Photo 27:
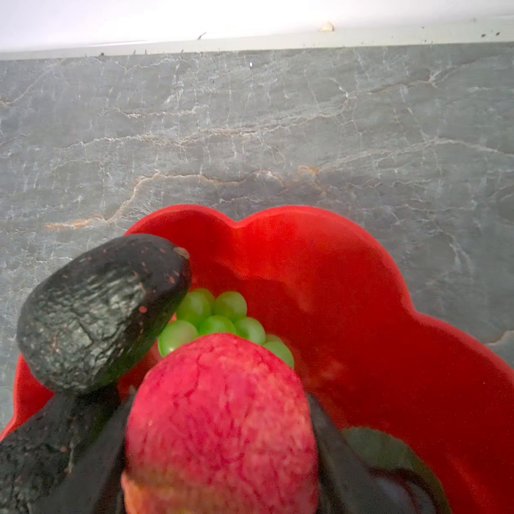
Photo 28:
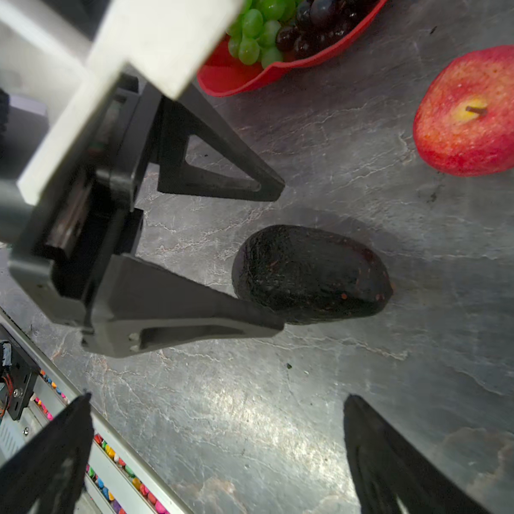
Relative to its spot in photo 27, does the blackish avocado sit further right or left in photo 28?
right
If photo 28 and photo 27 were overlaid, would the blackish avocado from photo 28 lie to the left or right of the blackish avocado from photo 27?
right
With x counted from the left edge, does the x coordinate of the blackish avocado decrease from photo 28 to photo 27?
yes
